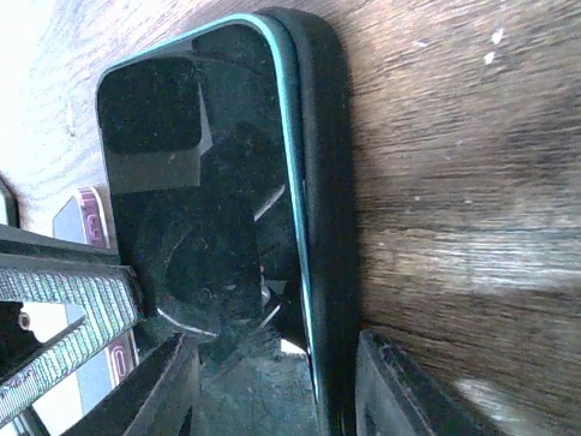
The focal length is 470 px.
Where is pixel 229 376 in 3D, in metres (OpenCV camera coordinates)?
(-0.014, 0.037, 0.112)

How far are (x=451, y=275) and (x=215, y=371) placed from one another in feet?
0.21

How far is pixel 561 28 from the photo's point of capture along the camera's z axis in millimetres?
64

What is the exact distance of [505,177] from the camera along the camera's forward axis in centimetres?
7.3

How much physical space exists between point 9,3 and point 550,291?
414 millimetres

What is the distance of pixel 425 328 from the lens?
0.292ft

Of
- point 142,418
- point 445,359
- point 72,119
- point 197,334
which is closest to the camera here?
point 142,418

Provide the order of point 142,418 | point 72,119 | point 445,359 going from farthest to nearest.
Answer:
point 72,119 → point 445,359 → point 142,418

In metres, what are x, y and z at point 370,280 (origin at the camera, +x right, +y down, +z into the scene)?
(0.016, 0.013, 0.098)

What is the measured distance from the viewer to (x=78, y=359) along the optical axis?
0.428 ft

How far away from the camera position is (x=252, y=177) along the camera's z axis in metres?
0.10

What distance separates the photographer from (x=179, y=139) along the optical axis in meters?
0.11

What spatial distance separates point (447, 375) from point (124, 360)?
0.17 m

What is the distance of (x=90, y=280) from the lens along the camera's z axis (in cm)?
12.7

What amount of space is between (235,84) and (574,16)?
0.06 m

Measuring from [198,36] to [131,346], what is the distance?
0.16m

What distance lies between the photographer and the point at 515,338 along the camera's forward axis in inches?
2.99

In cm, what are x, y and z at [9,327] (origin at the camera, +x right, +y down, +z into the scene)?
(-9.6, 3.7, 15.7)

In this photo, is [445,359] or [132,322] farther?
[132,322]

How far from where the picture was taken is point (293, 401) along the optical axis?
0.10 metres

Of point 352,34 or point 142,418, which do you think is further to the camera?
point 352,34

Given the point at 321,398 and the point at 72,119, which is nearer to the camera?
the point at 321,398
